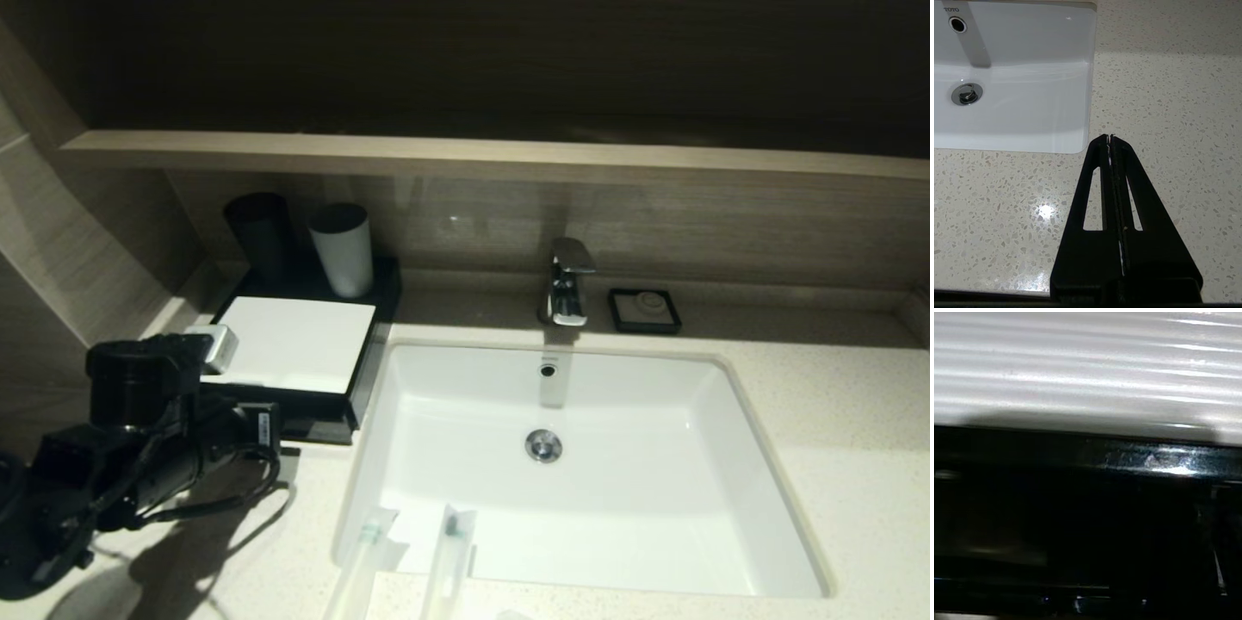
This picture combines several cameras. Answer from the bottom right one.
Depth to the surface at (x=1065, y=333), please. Roughly is fine.
Answer: 10 cm
What distance separates the box @ (x=1141, y=330) from the camera? Roughly is fine.
Answer: 10 cm
Depth reading at the surface at (x=1057, y=374)? Roughly is fine.
Answer: 9 cm
What distance is the surface at (x=1037, y=333) from the camera at? Roughly is fine.
Answer: 10 cm
What distance separates the surface at (x=1057, y=374) from the surface at (x=1138, y=312)? Roughly is fine.
Answer: 2 cm
Can you tell how far the surface at (x=1224, y=423) is from the camera? Roughly is fine.
Answer: 9 cm
The surface at (x=1138, y=312) — depth? Roughly is fine.
Answer: 10 cm
